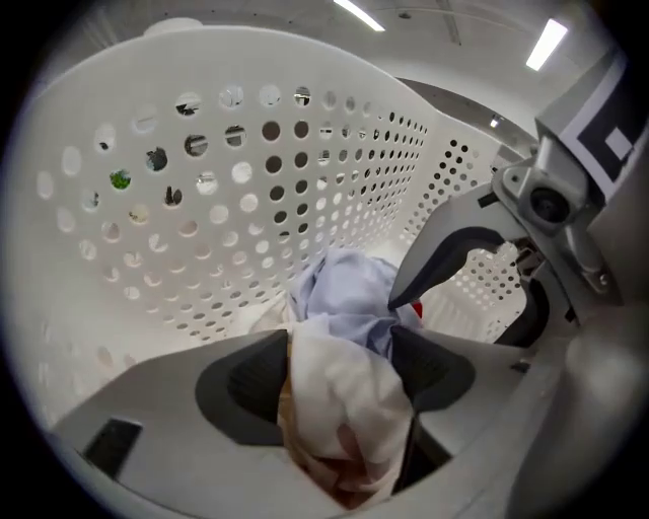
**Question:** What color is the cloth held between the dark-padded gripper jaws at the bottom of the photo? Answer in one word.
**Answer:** White

**Question:** please estimate depth for the pale blue cloth @ x=351, y=289
Measure in millimeters. A rough figure will do.
**Answer:** 109 millimeters from the camera.

**Question:** From this vantage point, how far off is the spot at x=282, y=365? Measure in millimeters. A rough figure will do.
**Answer:** 78 millimeters from the camera.

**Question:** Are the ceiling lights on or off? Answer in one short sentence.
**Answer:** The ceiling lights are on.

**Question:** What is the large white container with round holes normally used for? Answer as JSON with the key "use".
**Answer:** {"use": "holding and carrying laundry"}

